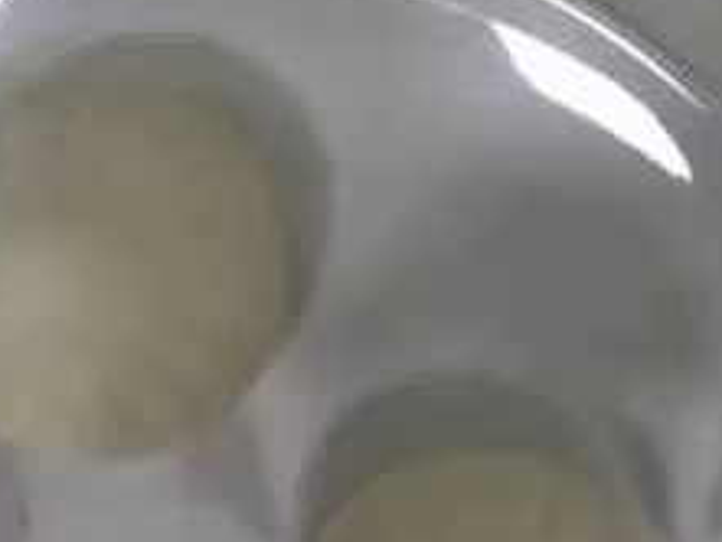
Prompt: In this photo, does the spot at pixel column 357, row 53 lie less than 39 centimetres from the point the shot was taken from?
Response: Yes

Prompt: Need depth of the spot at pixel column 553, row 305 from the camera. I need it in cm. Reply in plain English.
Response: It's roughly 24.5 centimetres from the lens.

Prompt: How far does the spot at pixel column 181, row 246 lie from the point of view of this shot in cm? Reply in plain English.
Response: 23.4 centimetres.

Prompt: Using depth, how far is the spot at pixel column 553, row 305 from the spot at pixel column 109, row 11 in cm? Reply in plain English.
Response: About 11.7 centimetres apart.

